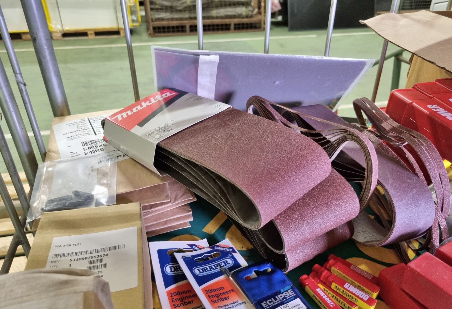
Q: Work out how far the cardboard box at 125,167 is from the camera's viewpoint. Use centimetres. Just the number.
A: 53.3
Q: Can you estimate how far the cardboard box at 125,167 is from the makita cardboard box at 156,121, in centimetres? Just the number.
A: 6.5
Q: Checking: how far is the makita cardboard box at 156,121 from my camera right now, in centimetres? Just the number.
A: 52.3
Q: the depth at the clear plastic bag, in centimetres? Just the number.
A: 51.2
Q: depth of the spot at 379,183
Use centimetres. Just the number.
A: 47.5
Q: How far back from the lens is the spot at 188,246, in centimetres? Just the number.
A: 49.3
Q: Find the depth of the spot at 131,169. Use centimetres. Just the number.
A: 52.9
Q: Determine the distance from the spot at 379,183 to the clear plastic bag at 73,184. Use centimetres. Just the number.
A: 33.1
